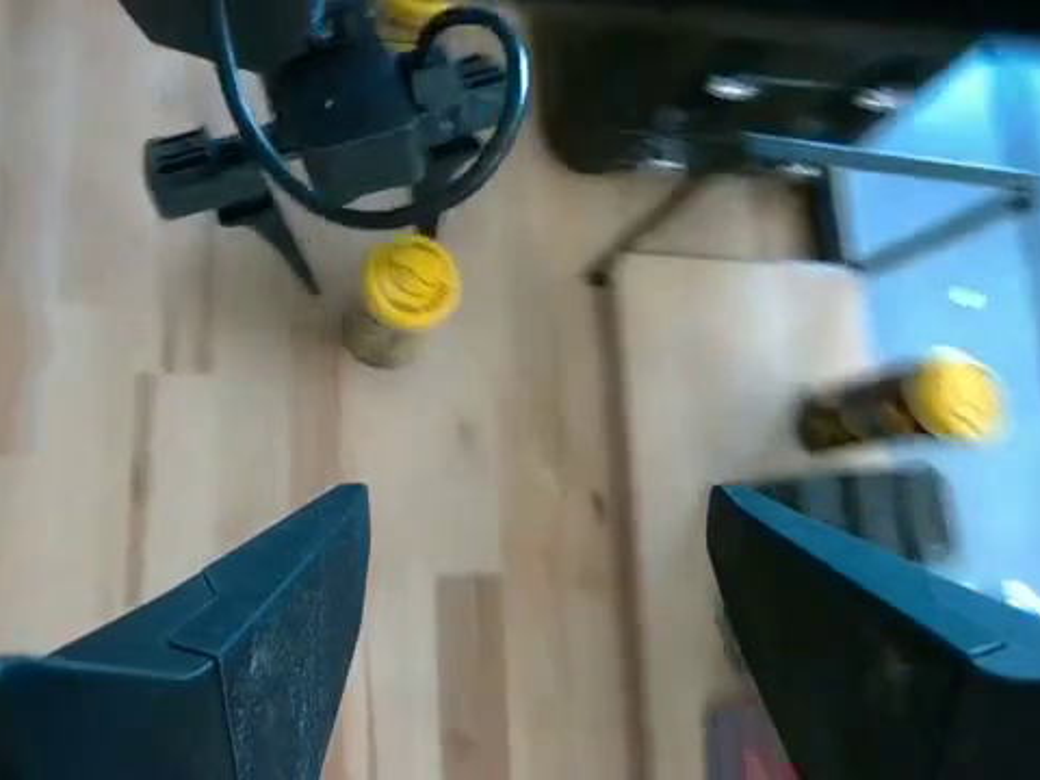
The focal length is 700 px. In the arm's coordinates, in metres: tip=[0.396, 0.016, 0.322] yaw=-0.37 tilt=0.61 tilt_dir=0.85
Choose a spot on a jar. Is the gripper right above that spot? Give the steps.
Jar: at (406, 293)
Spot straight below the gripper: (362, 535)
Gap right in the image: about 0.008 m
Gap up in the image: about 0.116 m
Image right, in the arm's axes = (cos(yaw), sin(yaw)) = (cos(-0.37), sin(-0.37)) = (0.932, -0.362)
Image up, in the arm's axes = (-sin(yaw), cos(yaw)) = (0.362, 0.932)
Move = gap right * image right + gap up * image up = 0.008 * (0.932, -0.362) + 0.116 * (0.362, 0.932) = (0.049, 0.105) m
Goal = tip + move = (0.396, 0.016) + (0.049, 0.105) = (0.445, 0.121) m
Length of the move = sqrt(0.049^2 + 0.105^2) = 0.116 m
Lined up (within 0.02 m)? 0.116 >= 0.02, so no
